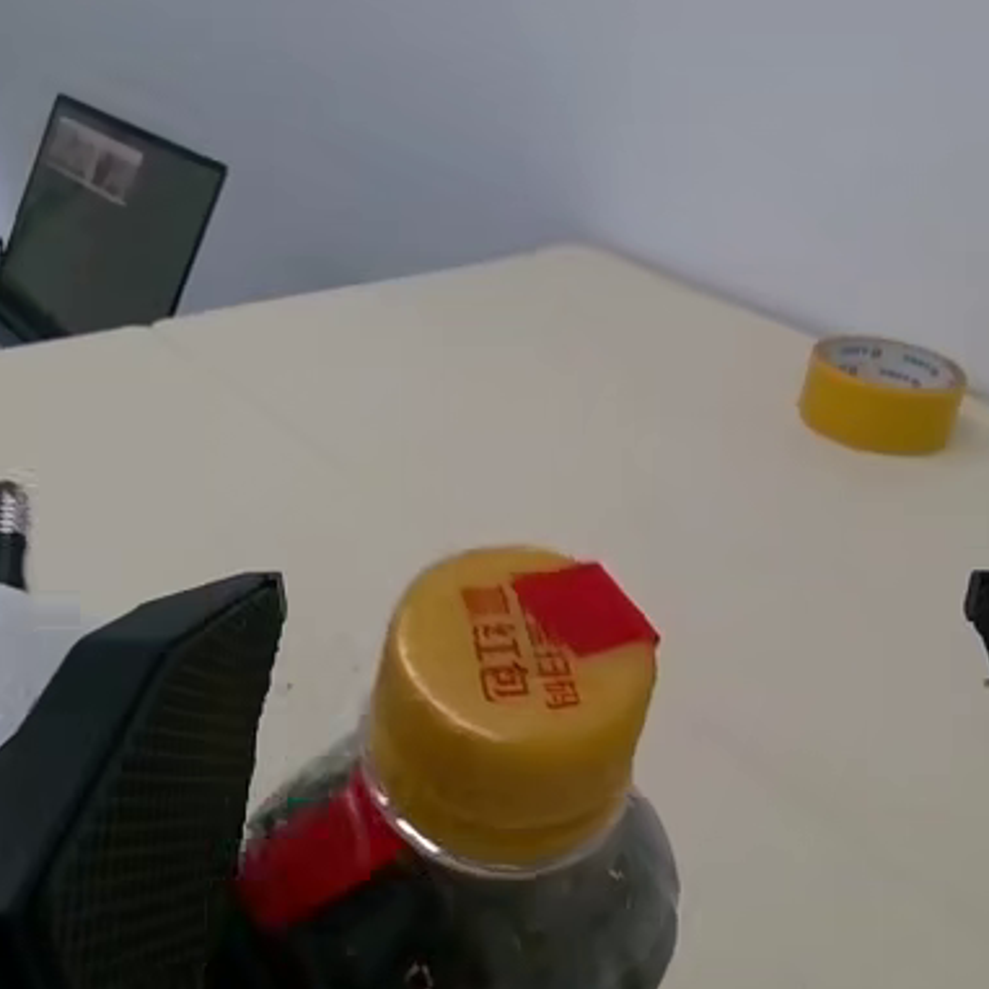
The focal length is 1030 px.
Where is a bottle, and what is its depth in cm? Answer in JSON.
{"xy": [451, 928], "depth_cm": 10.5}
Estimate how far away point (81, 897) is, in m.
0.06
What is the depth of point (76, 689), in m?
0.07
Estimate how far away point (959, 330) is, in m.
0.63
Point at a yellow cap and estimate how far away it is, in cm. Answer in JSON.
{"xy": [503, 739], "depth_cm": 9.2}
